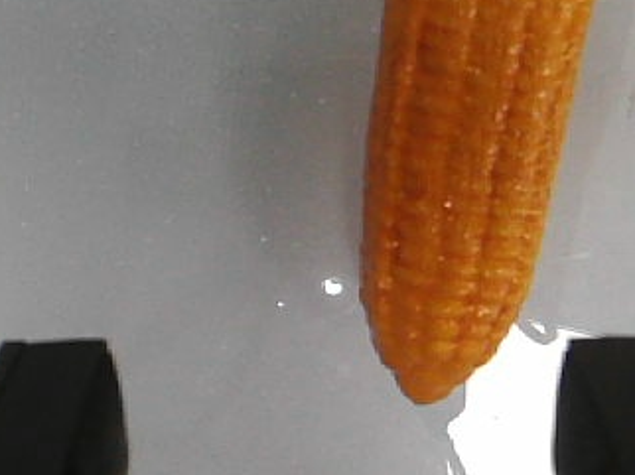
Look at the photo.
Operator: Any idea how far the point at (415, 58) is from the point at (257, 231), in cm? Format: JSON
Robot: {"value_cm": 6.8}
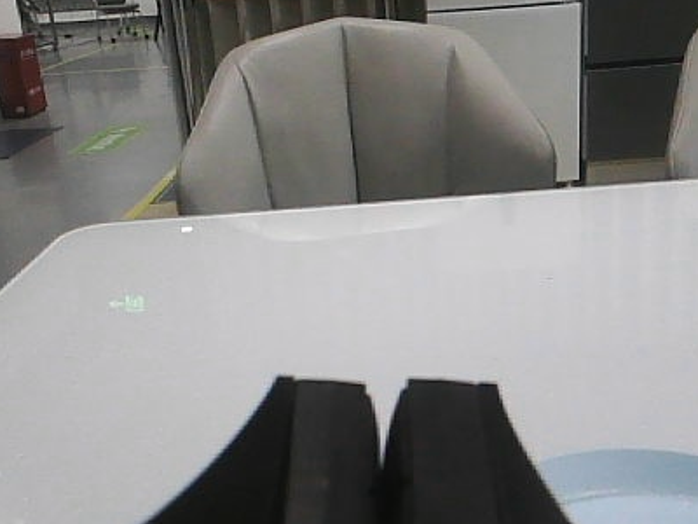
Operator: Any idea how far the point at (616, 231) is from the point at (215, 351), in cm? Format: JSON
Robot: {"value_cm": 37.5}
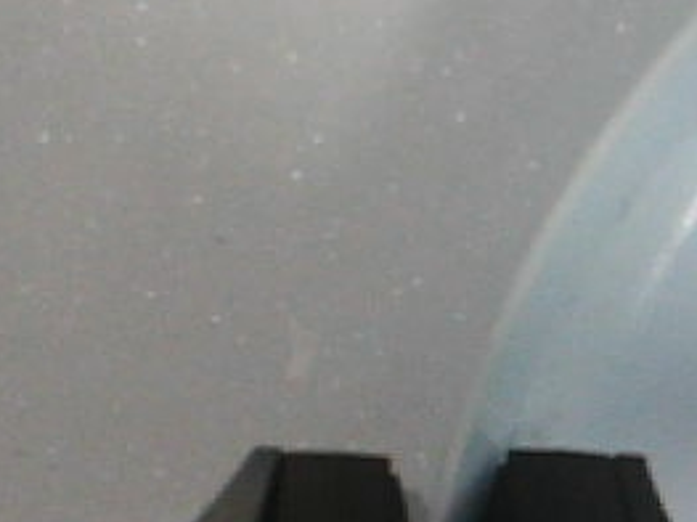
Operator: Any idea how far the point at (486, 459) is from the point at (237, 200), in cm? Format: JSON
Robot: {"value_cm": 3.7}
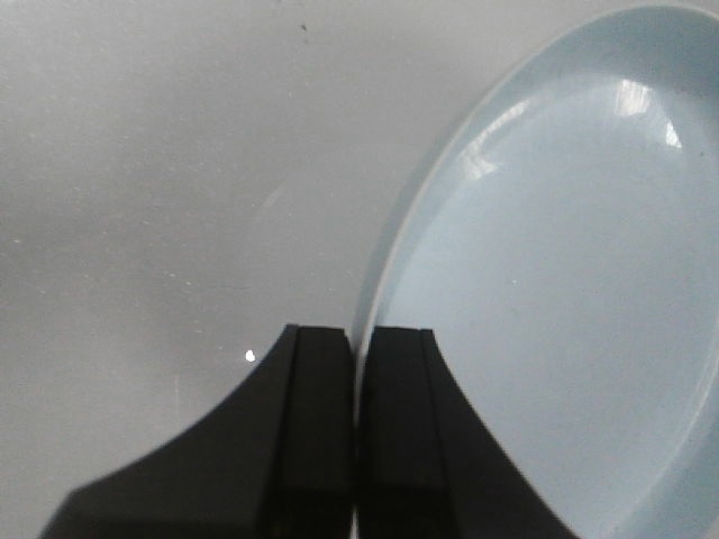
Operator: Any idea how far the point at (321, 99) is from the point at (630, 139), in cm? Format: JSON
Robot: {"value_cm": 11.9}
